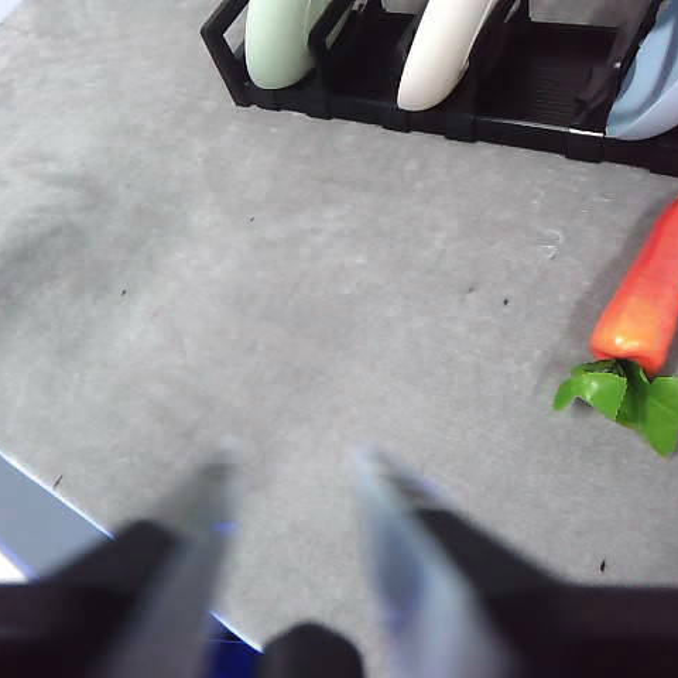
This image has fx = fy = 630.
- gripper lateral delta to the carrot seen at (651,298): Right 19.6 cm
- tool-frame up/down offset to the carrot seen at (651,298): Down 3.6 cm
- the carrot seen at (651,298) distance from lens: 35.4 cm
